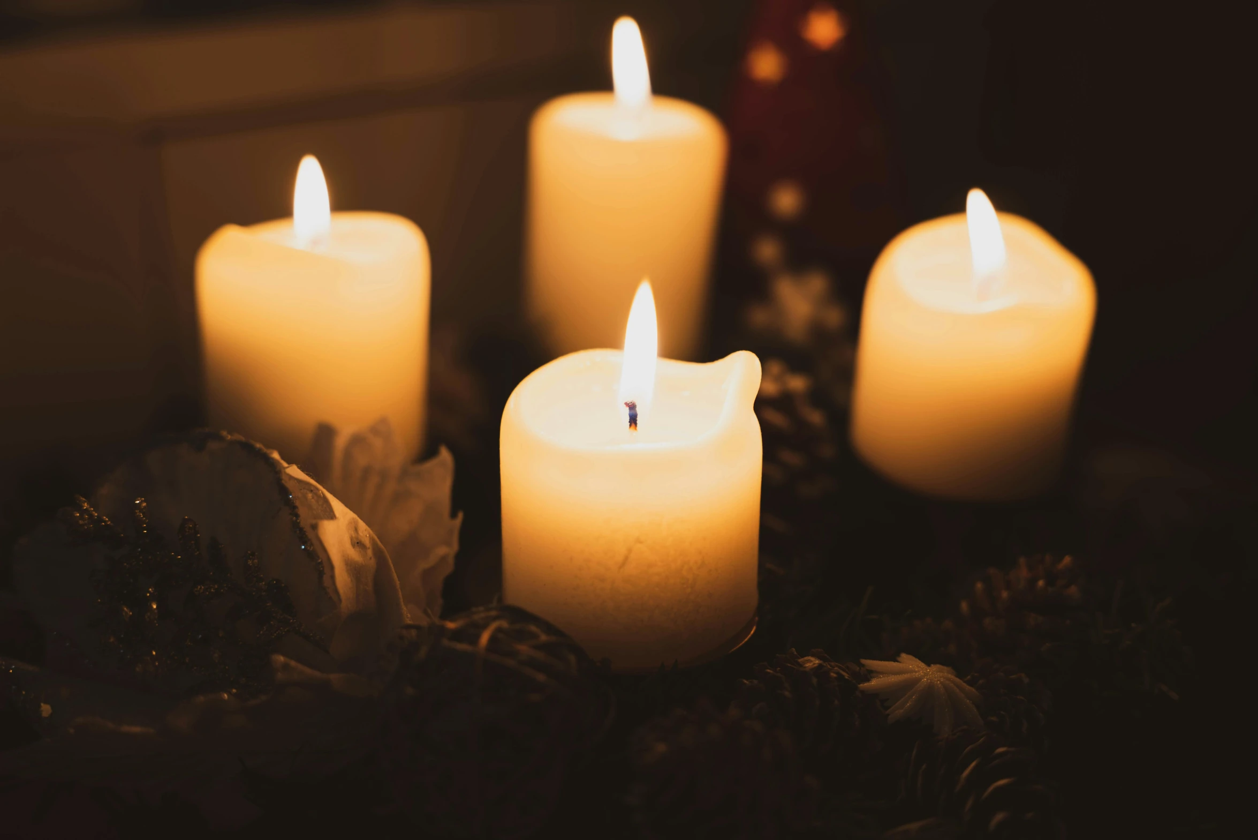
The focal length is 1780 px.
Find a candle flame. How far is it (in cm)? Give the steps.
Pixel: (639, 355)
Endpoints: (634, 427), (645, 280)
Apparent size = √((645 - 634)² + (427 - 280)²) = 147 px
True size ≈ 3.5 cm
Depth = focal length × true size / apparent size = 1780 × 3.5 / 147 = 42.4 cm
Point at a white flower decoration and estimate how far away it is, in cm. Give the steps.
Pixel: (395, 504)
Endpoints: (325, 424), (440, 609)
Apparent size = √((440 - 325)² + (609 - 424)²) = 218 px
True size ≈ 5.4 cm
Depth = focal length × true size / apparent size = 1780 × 5.4 / 218 = 44.1 cm
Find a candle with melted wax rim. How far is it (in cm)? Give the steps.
Pixel: (633, 499)
Endpoints: (641, 287), (641, 669)
Apparent size = 669 - 287 = 382 px
True size ≈ 8.7 cm
Depth = focal length × true size / apparent size = 1780 × 8.7 / 382 = 40.5 cm
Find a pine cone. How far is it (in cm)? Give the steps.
Pixel: (817, 706)
Endpoints: (756, 674), (879, 743)
Apparent size = √((879 - 756)² + (743 - 674)²) = 141 px
True size ≈ 3.1 cm
Depth = focal length × true size / apparent size = 1780 × 3.1 / 141 = 39.1 cm
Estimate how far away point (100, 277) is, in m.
0.546
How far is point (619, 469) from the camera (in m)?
0.392
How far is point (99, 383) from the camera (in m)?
0.560
